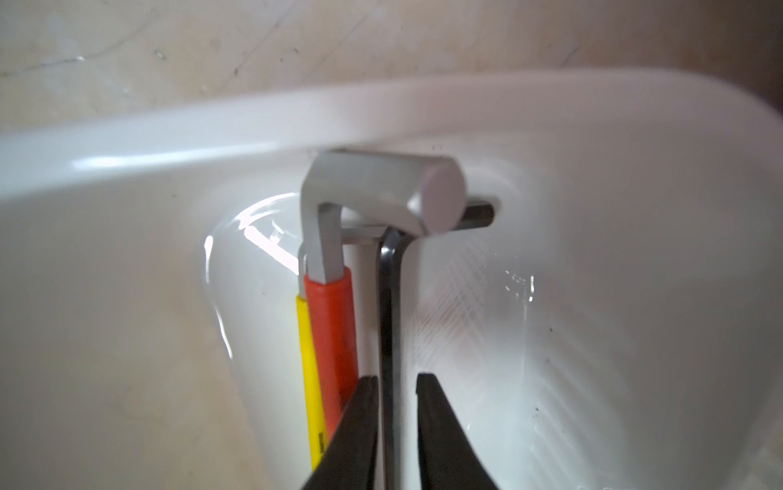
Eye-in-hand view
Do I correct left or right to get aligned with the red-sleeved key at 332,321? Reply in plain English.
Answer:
The side of the gripper that the red-sleeved key at 332,321 is on is the left.
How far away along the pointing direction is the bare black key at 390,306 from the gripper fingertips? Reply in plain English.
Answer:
The axial distance from the jaws to the bare black key at 390,306 is 0.023 metres.
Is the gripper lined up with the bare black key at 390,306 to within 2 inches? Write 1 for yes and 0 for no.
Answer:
1
